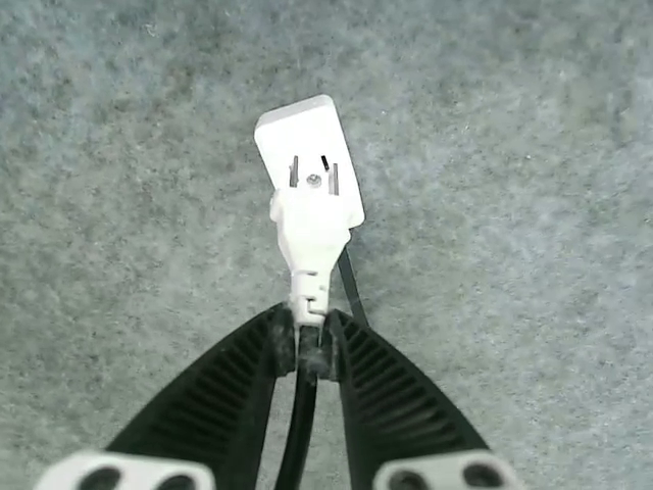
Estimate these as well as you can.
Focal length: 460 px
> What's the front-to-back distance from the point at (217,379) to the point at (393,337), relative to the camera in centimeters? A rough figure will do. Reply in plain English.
Roughly 12 cm farther from the camera.
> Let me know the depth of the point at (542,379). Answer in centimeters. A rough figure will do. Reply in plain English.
Around 23 cm.
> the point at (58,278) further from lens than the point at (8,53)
yes
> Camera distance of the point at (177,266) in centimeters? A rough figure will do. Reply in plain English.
21 cm from the camera.
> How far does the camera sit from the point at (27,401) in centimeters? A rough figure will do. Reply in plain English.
Around 24 cm.
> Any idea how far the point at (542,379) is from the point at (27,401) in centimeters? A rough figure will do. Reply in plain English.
Close to 27 cm.
